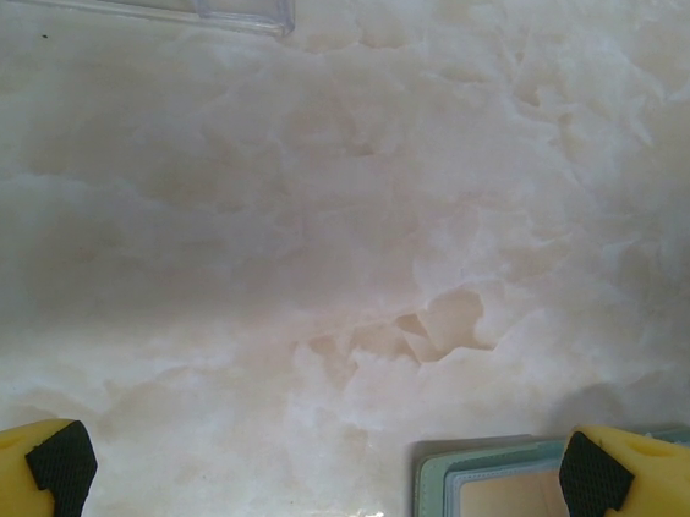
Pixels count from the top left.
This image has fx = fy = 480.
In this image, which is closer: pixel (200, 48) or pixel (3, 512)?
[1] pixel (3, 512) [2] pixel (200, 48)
[1]
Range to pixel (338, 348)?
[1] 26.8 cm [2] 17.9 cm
[2]
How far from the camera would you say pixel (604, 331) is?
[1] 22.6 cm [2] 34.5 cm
[1]
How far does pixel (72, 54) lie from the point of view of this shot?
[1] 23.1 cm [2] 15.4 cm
[2]
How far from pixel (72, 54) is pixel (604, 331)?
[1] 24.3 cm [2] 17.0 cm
[1]
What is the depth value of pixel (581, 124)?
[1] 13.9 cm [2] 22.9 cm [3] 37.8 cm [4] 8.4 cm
[2]
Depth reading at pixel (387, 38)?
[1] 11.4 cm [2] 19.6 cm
[2]
